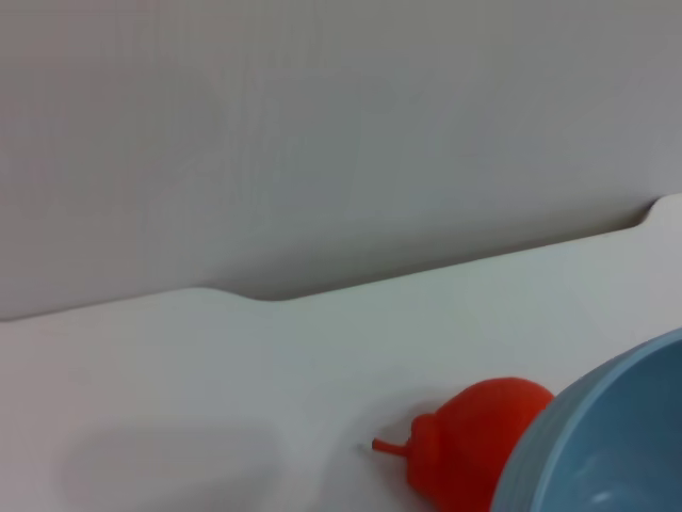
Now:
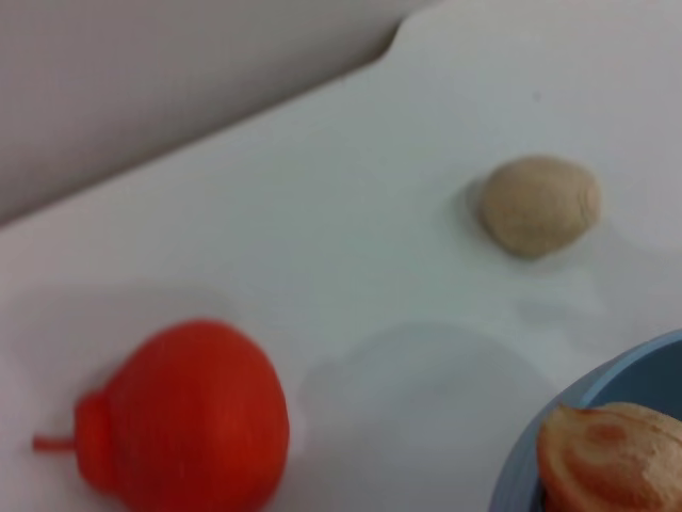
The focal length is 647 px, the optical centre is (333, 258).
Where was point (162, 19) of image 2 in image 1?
[509, 160]
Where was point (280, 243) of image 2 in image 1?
[556, 347]
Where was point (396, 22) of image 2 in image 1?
[652, 200]
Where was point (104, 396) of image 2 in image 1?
[439, 418]
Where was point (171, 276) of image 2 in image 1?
[469, 350]
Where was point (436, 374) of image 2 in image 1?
out of view
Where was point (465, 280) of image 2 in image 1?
out of view
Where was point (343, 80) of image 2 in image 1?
[608, 235]
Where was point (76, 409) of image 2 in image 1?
[412, 425]
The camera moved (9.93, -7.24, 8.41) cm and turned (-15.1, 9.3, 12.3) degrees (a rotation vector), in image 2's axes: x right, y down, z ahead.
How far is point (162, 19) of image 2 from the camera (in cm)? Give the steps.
In image 1: (509, 160)
Lens distortion: small
Without the rotation = (509, 160) rotated by (15.1, -9.3, -12.3) degrees = (365, -47)
Parallax in x = 365 - 162 = 203 px
Pixels from centre = 365 - 333 = 32 px
Depth = (focal length · move right - pixels from centre · move ahead) / parallax = (647 · 9.93 - 32 · 8.41) / 203 = (6424.71 - 269.12) / 203 = 6155.59 / 203 = 30.3 cm
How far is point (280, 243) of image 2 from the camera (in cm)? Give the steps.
In image 1: (556, 347)
Lens distortion: small
Without the rotation = (556, 347) rotated by (15.1, -9.3, -12.3) degrees = (440, 139)
Parallax in x = 440 - 280 = 160 px
Pixels from centre = 440 - 333 = 107 px
Depth = (focal length · move right - pixels from centre · move ahead) / parallax = (647 · 9.93 - 107 · 8.41) / 160 = (6424.71 - 899.87) / 160 = 5524.84 / 160 = 34.5 cm
